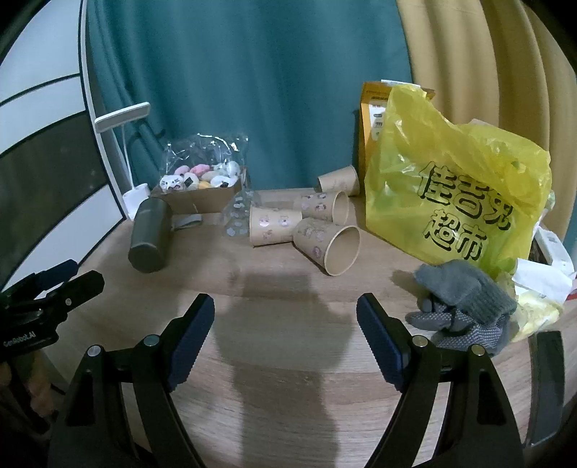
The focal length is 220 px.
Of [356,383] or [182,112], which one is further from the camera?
[182,112]

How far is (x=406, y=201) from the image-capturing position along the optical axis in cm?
30.6

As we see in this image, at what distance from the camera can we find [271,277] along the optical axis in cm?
32.0

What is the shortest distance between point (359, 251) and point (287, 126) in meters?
0.337

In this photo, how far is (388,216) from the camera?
0.328 m

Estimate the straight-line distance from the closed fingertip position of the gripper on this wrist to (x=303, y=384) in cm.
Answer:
12.7

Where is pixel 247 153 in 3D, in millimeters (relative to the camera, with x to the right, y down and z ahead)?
(-96, -210, 533)

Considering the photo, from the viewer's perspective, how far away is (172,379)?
5.9cm

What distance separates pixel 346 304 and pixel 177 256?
311 mm

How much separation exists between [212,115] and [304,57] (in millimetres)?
261

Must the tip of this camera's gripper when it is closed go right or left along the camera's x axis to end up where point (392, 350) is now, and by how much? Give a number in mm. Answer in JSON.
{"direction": "right", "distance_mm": 39}

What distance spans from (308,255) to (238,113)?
380mm

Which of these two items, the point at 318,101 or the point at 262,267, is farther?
the point at 318,101

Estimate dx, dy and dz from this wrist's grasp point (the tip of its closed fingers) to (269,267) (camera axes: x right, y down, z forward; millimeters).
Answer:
(-25, 11, 207)

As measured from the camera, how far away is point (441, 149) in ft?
0.757

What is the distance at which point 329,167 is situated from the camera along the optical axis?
498 mm

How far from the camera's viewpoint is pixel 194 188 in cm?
47.5

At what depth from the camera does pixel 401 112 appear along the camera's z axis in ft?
0.834

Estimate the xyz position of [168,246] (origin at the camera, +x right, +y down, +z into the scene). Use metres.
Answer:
(-0.223, 0.020, 0.382)

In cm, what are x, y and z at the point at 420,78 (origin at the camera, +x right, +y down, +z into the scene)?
(30.2, -35.4, 33.5)

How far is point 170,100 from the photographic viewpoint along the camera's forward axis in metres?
0.439

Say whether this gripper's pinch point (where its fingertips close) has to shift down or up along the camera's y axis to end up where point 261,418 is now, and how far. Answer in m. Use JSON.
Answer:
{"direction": "down", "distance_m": 0.138}

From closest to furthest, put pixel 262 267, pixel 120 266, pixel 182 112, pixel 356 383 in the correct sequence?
pixel 356 383
pixel 262 267
pixel 120 266
pixel 182 112

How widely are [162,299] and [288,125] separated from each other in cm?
44.8

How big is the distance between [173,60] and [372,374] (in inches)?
27.62

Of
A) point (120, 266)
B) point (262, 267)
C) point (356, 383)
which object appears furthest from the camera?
point (120, 266)

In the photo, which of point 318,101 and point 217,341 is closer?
point 217,341
